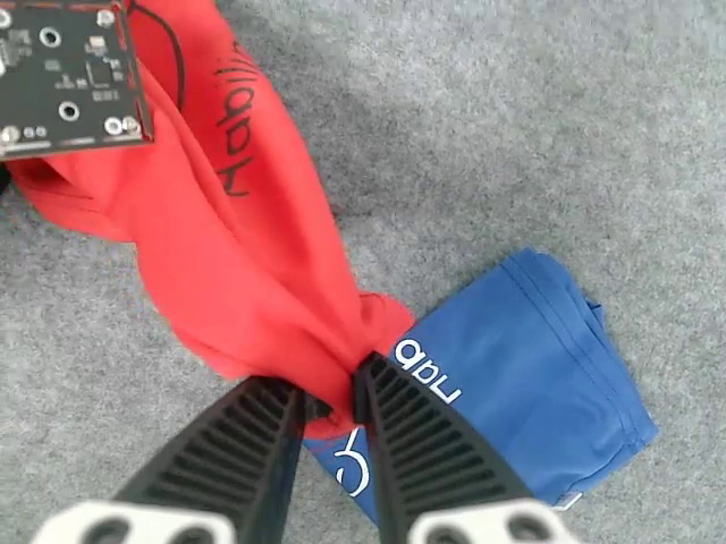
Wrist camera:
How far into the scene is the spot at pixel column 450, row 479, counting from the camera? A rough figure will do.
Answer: Approx. 9 cm
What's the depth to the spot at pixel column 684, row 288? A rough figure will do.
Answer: Approx. 32 cm
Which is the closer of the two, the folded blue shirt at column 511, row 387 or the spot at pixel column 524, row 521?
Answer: The spot at pixel column 524, row 521
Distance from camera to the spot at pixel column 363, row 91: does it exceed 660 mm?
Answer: No
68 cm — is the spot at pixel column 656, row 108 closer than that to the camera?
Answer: Yes
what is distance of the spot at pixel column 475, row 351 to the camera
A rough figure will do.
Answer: Approx. 27 cm
